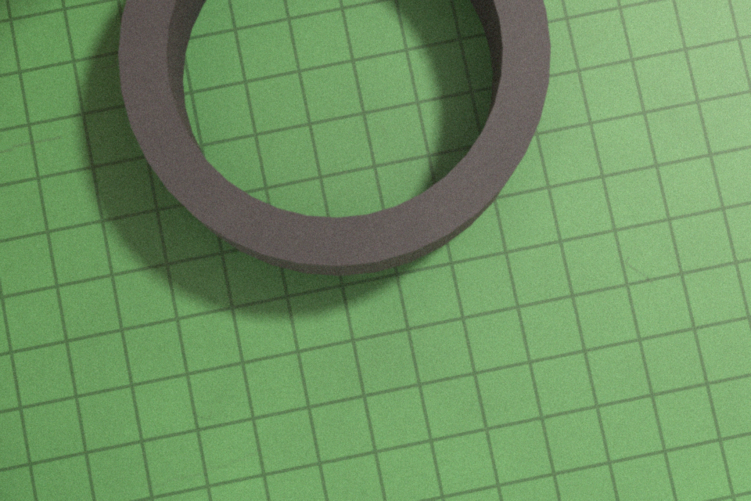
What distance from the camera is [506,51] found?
274mm

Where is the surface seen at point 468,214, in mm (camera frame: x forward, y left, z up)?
(270, -21, 8)

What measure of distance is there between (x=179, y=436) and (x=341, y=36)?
0.343ft

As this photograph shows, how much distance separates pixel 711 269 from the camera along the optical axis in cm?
29.3

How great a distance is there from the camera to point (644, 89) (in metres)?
0.30

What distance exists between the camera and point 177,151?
27.2 centimetres

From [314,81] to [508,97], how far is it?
5.2 cm

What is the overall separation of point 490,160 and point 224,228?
0.201ft

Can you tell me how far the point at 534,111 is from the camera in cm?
27.3

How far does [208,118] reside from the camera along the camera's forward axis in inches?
11.69

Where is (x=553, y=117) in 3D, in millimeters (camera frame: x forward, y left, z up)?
(297, -44, 32)

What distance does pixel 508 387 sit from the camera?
29.0 centimetres

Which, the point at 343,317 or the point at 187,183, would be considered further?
the point at 343,317

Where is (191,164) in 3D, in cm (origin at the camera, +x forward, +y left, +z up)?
(27.1, 4.1, 1.9)

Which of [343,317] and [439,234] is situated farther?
[343,317]

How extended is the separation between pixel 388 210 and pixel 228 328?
0.05 meters

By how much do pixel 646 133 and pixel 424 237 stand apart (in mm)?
67

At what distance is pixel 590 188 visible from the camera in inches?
11.62

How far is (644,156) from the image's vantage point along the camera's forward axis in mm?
296

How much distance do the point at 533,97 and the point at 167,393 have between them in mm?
110
